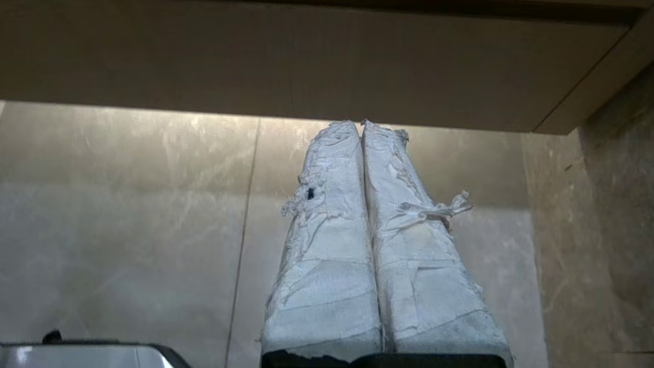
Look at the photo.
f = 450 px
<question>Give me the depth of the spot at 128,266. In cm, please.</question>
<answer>approx. 86.9cm</answer>
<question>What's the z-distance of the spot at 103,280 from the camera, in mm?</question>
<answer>approx. 859mm</answer>
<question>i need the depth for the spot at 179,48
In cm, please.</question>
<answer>approx. 60.5cm</answer>
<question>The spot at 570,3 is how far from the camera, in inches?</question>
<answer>approx. 20.0in</answer>
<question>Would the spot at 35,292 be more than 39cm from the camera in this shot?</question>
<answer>yes</answer>
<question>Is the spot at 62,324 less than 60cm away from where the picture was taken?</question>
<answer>no</answer>
